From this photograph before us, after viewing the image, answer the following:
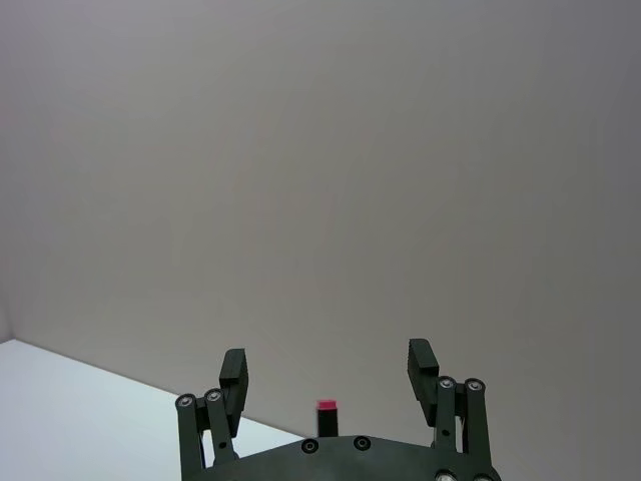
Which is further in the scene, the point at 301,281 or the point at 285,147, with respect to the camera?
the point at 301,281

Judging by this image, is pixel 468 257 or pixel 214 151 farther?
pixel 214 151

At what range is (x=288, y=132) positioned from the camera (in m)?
0.348

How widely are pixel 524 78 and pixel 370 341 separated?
24.1cm

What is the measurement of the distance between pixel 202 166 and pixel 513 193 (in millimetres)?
289

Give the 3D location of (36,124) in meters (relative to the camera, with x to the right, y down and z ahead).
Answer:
(-0.364, -0.150, 0.505)

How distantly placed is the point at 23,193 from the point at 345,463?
2.112 feet

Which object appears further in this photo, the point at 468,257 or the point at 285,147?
the point at 285,147

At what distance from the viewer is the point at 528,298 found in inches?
11.24

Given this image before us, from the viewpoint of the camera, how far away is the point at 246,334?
0.436 metres

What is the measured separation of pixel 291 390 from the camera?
0.424m

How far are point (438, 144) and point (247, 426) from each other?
37.0cm

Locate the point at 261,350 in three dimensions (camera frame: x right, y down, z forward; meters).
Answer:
(-0.062, 0.119, 0.431)

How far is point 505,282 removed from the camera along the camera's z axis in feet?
0.954

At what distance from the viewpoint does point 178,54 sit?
0.379 meters

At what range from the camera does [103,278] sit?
1.738 ft

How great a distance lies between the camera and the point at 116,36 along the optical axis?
40.7 centimetres
